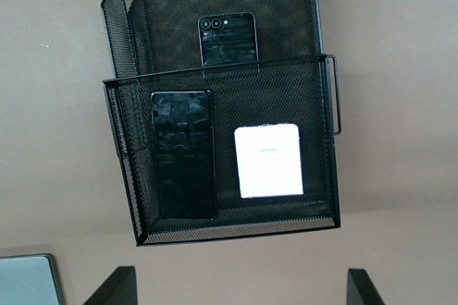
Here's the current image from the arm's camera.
[request] hand lined up w/ the small white-lavender phone at 268,161 to within 0.3 in?
(A) No
(B) Yes
[reply] A
[request] you're the gripper. is the long black phone at 184,154 less than 20 in from your fingertips?
(A) Yes
(B) No
[reply] A
[request] To point directly at the small squarish black phone at 228,39, which way does the arm need to shift in the wrist camera view, upward or downward?
(A) up
(B) down
[reply] A
[request] Which way, and how far, should the hand shift sideways to be centered on the small squarish black phone at 228,39?
(A) 1.5 in to the left
(B) 1.5 in to the right
[reply] A
